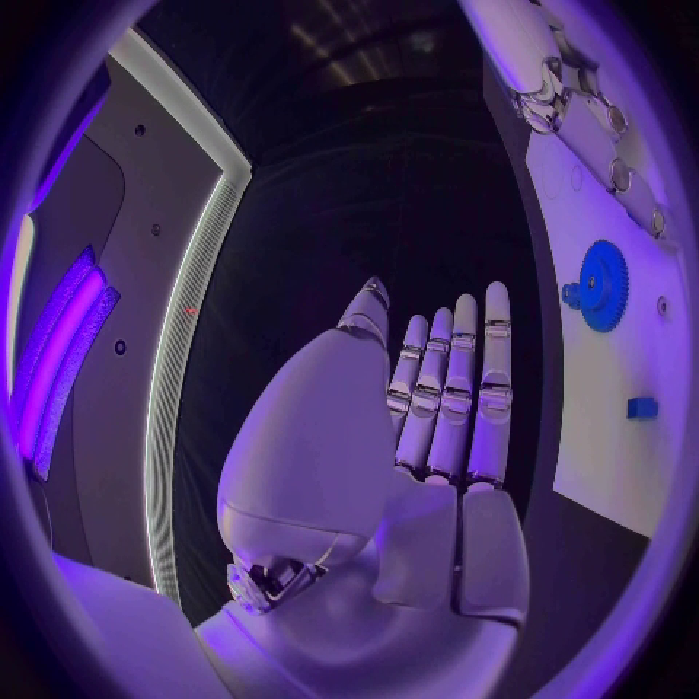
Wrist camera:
(1) Tell me which of the spot at (259, 341) and the spot at (245, 200) sits nearer to the lens.
Solution: The spot at (259, 341).
(2) Tell me which of the spot at (201, 398) and the spot at (504, 206) sits nearer to the lens.
Solution: The spot at (504, 206).
(3) Tell me which of the spot at (200, 373) and the spot at (396, 259) sits nearer to the lens.
Solution: The spot at (396, 259).
(4) What's the depth of the spot at (274, 251) in this frame? [inches] No need to be exact.
Solution: 34 inches.
(5) Checking: how far is the spot at (504, 206) from the spot at (259, 341)? [inches] No need to be exact.
Solution: 41 inches.
